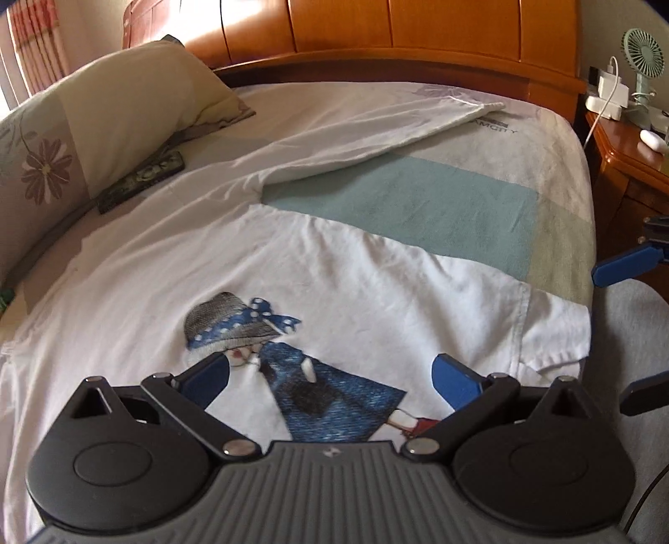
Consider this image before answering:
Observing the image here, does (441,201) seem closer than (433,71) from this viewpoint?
Yes

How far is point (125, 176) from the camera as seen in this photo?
1.420 feet

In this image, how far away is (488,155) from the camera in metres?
0.297

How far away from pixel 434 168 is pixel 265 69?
67.0 centimetres

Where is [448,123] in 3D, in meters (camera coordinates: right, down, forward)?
(0.149, -0.201, 0.338)

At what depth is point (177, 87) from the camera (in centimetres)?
42.7

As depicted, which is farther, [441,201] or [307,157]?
[307,157]

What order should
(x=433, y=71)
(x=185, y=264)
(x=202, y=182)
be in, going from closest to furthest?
(x=185, y=264) < (x=202, y=182) < (x=433, y=71)

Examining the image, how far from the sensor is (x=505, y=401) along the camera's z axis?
3.08 inches

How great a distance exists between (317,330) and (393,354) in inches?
2.03

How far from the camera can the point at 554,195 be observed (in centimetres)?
24.6

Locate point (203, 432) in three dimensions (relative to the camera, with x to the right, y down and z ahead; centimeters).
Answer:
(-3.1, 3.6, 6.4)

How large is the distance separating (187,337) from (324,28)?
0.704 m

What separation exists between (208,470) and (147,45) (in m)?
0.766

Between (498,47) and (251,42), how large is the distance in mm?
632

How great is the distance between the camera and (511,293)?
0.184 m

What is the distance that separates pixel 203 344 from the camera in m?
0.202

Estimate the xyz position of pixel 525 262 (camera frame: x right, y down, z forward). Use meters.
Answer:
(0.148, -0.015, 0.203)

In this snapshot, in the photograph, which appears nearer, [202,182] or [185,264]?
[185,264]

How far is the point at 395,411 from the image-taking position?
15.7cm

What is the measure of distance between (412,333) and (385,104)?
15.87 inches

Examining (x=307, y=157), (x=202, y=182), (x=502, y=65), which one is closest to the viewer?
(x=202, y=182)

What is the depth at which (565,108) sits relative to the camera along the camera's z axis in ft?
1.226
